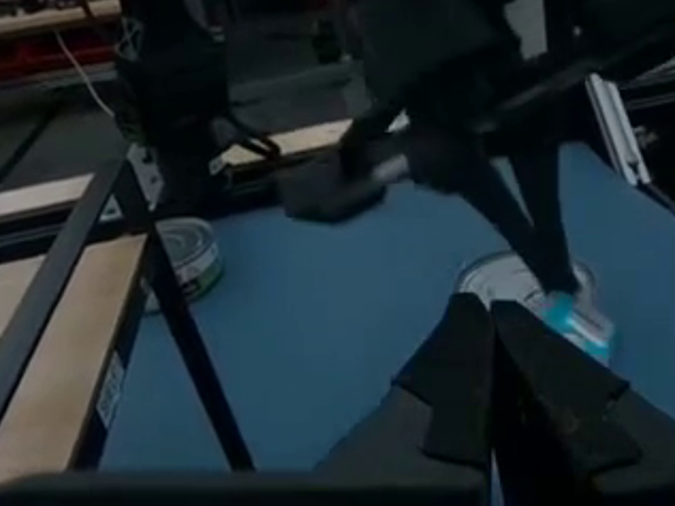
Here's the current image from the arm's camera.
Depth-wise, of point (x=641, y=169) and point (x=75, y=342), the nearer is point (x=75, y=342).
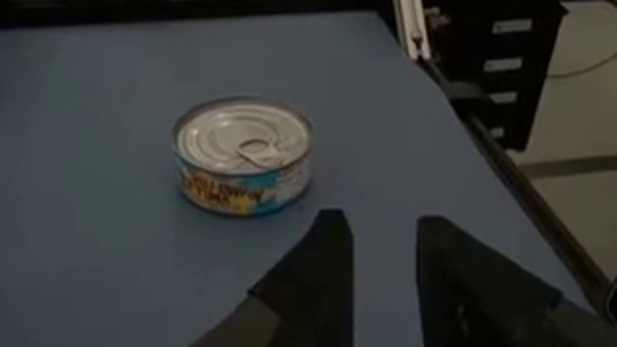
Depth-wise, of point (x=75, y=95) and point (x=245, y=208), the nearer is point (x=245, y=208).
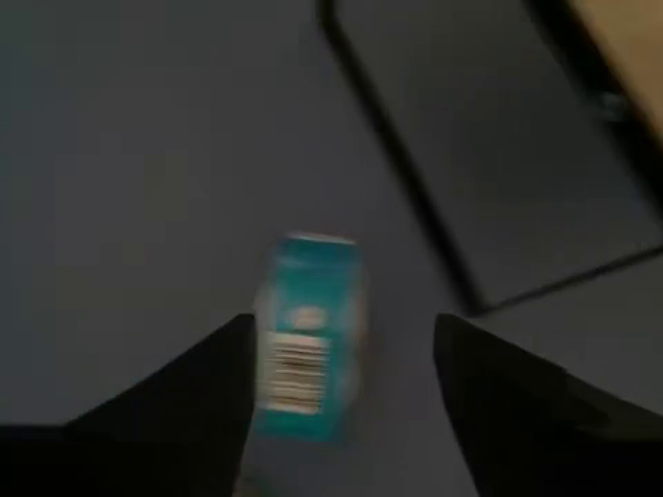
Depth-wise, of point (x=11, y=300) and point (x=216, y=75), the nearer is point (x=11, y=300).
